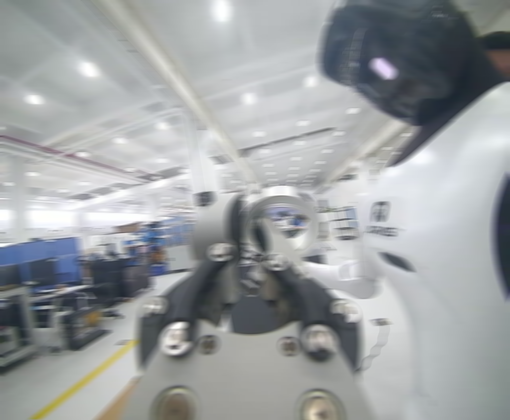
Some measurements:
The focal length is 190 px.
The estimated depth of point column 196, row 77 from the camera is 4.15 m.
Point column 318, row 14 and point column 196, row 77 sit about 2.68 m from each other.
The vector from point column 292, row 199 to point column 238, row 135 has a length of 7.15 m.
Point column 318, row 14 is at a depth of 3.15 m.
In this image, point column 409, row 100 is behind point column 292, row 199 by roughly 0.15 m.
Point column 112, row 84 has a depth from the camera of 3.70 m.
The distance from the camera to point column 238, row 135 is 6.72 m.
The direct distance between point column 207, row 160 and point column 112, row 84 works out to 3.13 m.
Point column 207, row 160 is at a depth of 6.36 m.
